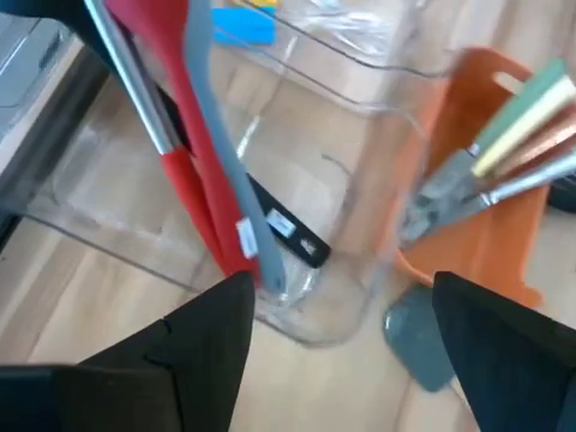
**Which is closer to the camera if you compare point (360, 71) and point (202, 244)?**
That would be point (202, 244).

**Can you tell me whether point (147, 354) or point (357, 394) is closer to the camera?**
Point (147, 354) is closer to the camera.

**what depth is point (19, 297) at**
About 29.9 cm.

**Could you check which is nearer to the camera, point (351, 65) or point (258, 281)?**
That would be point (258, 281).

